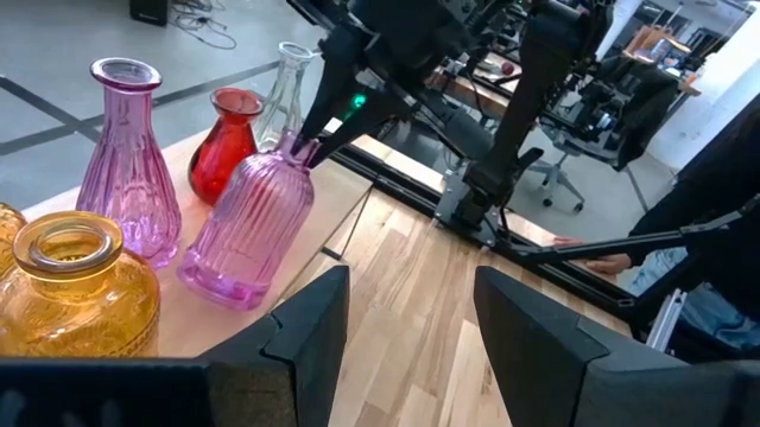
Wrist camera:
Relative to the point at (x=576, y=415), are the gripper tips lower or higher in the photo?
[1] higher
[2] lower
[1] higher

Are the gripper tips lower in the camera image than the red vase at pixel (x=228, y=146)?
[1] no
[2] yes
[2] yes

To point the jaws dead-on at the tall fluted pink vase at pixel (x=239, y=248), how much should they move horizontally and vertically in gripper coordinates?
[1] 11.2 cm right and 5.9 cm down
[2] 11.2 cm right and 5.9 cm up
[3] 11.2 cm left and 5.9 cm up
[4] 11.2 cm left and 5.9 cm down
[4] 11.2 cm left and 5.9 cm down

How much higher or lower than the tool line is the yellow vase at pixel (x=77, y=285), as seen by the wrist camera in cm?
1.9 cm down.

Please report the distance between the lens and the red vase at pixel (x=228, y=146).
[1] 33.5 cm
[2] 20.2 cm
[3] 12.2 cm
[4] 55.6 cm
[1] 33.5 cm

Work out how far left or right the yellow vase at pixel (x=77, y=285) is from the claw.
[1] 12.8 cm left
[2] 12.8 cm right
[1] 12.8 cm left

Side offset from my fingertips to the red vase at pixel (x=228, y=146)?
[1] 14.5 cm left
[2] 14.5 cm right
[1] 14.5 cm left

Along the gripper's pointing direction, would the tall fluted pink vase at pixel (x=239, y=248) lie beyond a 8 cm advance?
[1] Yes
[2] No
[1] Yes

